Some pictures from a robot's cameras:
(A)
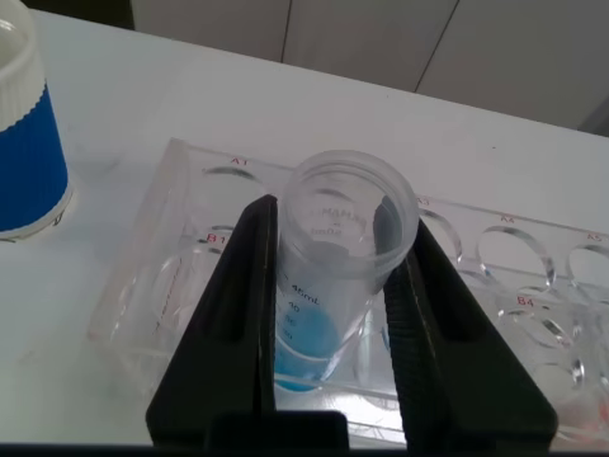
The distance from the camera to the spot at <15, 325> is 7 inches.
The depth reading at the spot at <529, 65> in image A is 37 inches.
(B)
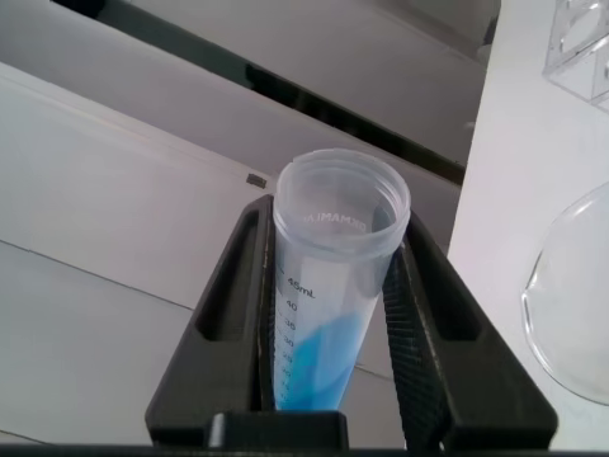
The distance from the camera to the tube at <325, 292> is 4 inches.
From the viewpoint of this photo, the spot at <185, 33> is 57 inches away.
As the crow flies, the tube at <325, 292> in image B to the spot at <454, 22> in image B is 88 inches.
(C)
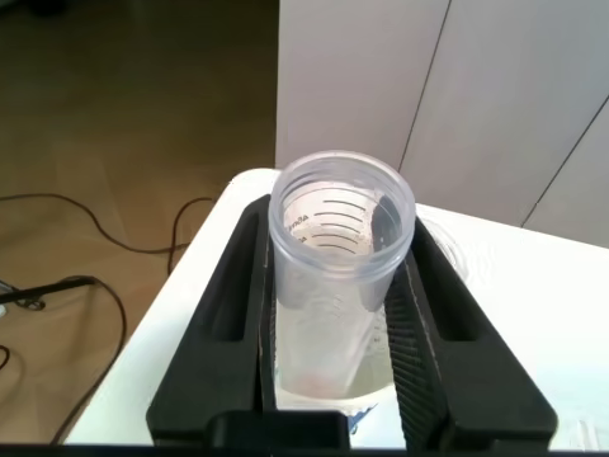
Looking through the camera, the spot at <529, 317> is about 10 inches away.
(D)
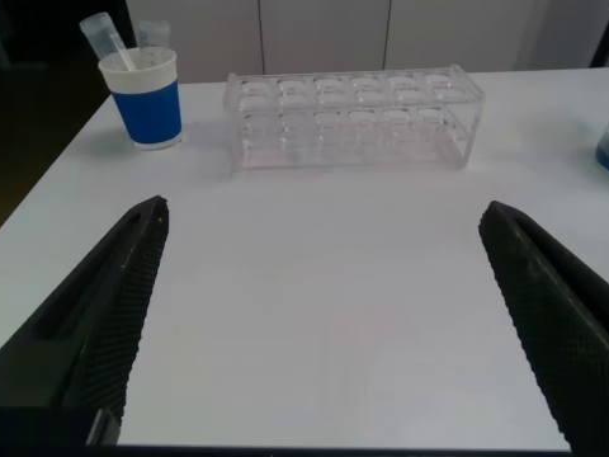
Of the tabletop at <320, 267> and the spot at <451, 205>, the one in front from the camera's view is the tabletop at <320, 267>.
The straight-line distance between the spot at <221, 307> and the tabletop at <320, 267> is 3 inches.
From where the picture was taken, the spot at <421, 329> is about 11 inches away.
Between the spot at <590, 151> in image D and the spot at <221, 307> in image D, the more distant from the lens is the spot at <590, 151> in image D.
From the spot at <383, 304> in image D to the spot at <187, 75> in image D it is 44 inches.
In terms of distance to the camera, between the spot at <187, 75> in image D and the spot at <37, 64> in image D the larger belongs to the spot at <37, 64> in image D.
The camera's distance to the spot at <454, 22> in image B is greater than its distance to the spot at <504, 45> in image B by 59 inches.
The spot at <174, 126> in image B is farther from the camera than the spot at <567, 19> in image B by 34 inches.
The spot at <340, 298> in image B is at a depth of 4 inches.
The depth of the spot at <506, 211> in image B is 14 inches.
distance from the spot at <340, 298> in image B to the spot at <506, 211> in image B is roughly 12 inches
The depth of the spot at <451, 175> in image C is 49 inches.
